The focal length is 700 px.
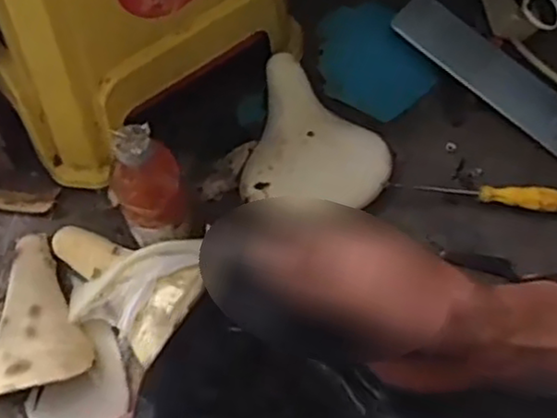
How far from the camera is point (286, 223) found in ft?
1.285

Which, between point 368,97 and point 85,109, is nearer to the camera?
point 85,109

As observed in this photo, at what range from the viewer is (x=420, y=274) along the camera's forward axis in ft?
1.234

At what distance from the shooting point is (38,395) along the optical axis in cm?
72.0

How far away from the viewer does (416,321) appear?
36.0 cm

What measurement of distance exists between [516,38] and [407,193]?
26.5cm

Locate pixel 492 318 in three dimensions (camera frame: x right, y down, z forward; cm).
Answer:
(10.9, 5.6, 36.6)

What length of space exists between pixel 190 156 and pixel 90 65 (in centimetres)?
19.1

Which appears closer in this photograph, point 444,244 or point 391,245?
point 391,245

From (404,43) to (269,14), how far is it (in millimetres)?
203

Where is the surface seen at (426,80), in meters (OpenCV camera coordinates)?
(0.188, -0.164, 0.897)

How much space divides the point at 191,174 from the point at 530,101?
0.439m

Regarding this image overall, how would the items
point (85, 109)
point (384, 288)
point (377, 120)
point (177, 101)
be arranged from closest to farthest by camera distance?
point (384, 288), point (85, 109), point (177, 101), point (377, 120)

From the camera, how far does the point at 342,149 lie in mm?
815

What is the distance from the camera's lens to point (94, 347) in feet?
2.428

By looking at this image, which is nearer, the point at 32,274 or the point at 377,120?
the point at 32,274

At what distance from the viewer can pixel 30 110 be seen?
73.9 centimetres

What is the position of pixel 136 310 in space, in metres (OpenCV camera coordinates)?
(-0.146, 0.104, 0.720)

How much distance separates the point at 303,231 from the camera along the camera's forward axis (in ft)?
1.277

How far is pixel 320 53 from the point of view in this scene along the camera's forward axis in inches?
36.07

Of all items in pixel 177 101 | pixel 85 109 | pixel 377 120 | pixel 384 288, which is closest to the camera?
pixel 384 288

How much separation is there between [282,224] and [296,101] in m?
0.457

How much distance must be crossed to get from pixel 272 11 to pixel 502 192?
34.2cm
